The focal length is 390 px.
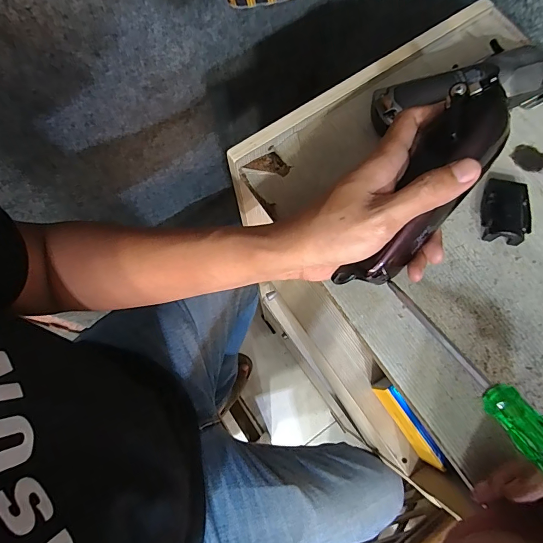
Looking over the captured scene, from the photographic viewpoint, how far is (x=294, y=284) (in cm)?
60.2

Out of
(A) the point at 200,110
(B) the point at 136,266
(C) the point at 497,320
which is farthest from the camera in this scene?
(A) the point at 200,110

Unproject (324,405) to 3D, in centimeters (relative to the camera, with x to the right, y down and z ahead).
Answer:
(15.8, 39.8, 115.6)

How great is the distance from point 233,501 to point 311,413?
2.102 feet

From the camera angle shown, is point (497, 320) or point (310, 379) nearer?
point (497, 320)

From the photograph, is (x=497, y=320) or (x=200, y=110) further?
(x=200, y=110)

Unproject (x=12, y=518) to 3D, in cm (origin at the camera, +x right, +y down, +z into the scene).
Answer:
(-13.8, 13.1, 21.1)

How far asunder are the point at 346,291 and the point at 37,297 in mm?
280

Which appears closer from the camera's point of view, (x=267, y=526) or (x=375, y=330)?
(x=375, y=330)

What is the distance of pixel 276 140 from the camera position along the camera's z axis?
1.149ft

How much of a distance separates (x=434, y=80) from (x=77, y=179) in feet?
1.686

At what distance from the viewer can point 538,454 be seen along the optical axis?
21.0cm

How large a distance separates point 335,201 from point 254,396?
99.0 cm

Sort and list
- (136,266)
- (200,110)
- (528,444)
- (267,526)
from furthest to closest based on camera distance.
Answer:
1. (200,110)
2. (267,526)
3. (136,266)
4. (528,444)

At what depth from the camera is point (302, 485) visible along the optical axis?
591 millimetres

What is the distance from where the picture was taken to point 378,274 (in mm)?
284

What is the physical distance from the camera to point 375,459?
0.678 metres

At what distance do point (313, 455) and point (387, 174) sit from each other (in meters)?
0.546

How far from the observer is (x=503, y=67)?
0.318m

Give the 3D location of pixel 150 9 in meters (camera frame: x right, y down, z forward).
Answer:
(-0.138, -0.299, 0.458)

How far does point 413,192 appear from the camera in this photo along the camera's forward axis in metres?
0.248

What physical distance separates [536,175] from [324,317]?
1.078 feet

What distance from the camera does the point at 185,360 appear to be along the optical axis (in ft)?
1.960
